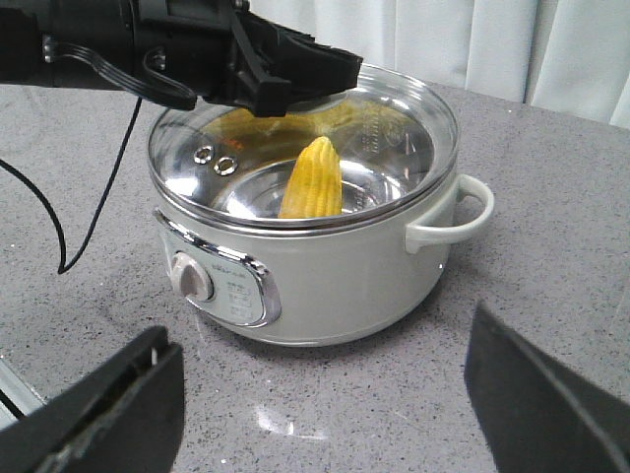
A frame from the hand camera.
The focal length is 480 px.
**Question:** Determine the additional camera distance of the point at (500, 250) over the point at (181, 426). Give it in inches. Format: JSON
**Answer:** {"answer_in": 13.6}

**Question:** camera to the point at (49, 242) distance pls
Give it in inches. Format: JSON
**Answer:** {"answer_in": 20.1}

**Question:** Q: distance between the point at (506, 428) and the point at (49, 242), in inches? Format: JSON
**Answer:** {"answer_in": 20.5}

